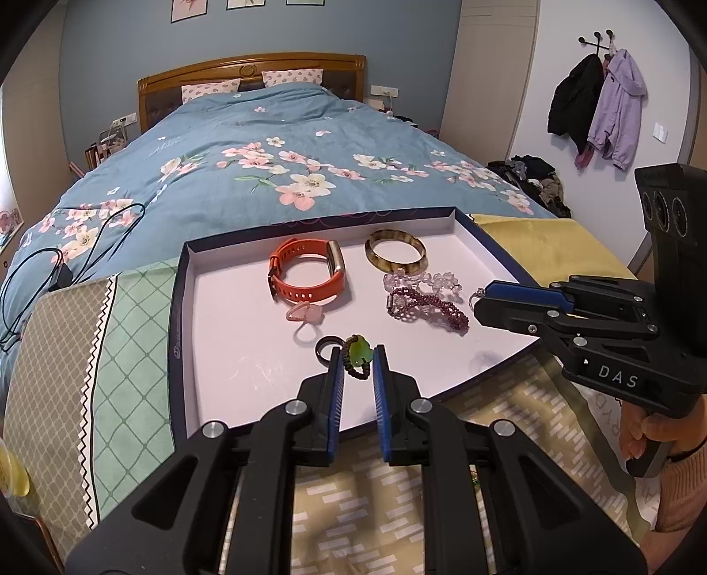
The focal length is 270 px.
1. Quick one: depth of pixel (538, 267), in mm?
292 mm
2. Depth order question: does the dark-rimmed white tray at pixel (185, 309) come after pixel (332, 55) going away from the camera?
no
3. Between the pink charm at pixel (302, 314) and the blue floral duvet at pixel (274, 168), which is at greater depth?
the blue floral duvet
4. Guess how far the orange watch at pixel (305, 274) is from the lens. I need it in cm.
23.7 cm
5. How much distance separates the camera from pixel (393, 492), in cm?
11.9 cm
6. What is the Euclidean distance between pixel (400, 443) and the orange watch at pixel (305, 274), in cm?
18.7 cm
